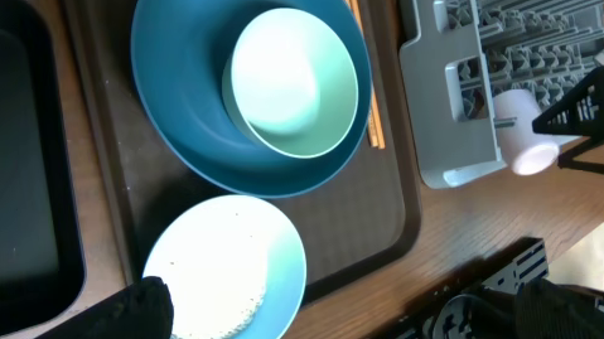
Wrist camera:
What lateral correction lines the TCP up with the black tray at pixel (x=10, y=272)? Left 200 millimeters
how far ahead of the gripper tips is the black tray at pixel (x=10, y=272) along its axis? 116 millimeters
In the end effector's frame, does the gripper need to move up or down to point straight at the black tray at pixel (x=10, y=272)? Down
